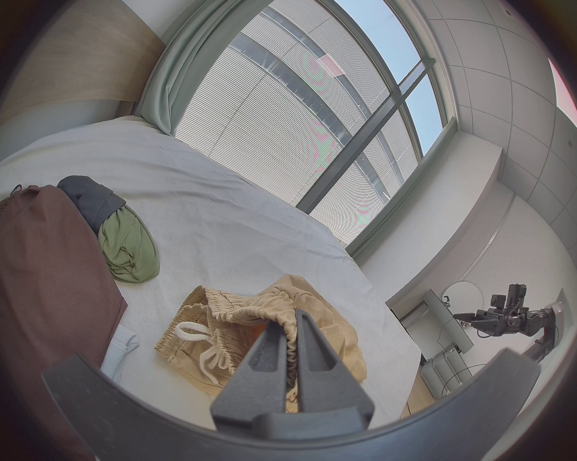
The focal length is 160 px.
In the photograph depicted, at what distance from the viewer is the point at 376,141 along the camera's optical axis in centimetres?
132.4

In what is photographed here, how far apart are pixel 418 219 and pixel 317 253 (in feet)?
5.66

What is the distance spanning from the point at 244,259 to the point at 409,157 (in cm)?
232.7

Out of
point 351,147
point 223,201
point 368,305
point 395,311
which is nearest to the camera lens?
point 223,201

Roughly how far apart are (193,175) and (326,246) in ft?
2.91

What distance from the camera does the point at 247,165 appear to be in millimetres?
1156

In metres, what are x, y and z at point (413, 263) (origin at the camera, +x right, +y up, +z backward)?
(1.512, -0.390, -1.541)

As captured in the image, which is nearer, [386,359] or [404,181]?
[386,359]

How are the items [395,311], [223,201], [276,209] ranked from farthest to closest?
[395,311], [276,209], [223,201]

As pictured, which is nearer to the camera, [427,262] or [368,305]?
[368,305]

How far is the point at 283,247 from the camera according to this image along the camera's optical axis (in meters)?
0.61

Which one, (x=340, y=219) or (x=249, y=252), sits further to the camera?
(x=340, y=219)

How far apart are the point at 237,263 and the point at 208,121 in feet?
3.39

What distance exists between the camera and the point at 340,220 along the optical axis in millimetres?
1783

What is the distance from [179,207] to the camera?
372mm

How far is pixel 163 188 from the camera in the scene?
370 millimetres

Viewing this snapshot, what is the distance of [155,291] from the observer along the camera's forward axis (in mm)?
192

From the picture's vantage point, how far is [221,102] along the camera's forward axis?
0.80 metres

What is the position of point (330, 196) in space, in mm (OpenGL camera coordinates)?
(421, 348, -1527)

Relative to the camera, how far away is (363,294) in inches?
31.25

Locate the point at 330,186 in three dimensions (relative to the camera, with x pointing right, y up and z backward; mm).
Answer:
(401, 429, -1431)

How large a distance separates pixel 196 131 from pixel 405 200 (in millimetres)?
2395

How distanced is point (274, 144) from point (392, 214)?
1.70m
